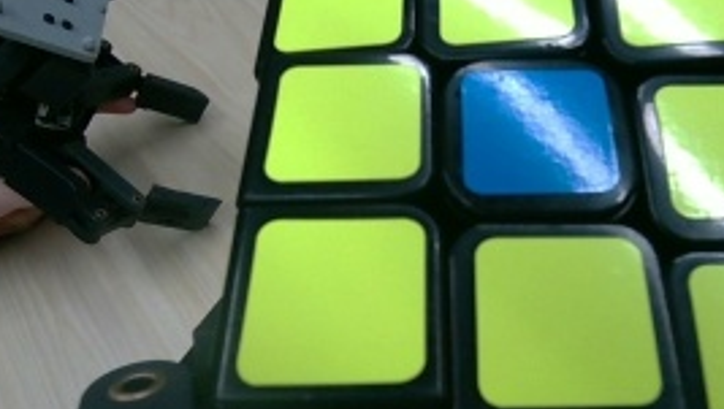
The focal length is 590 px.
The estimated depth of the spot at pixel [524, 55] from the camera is 3.1 in.
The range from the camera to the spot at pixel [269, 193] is 2.9 in.
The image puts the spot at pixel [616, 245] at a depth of 2.5 in.
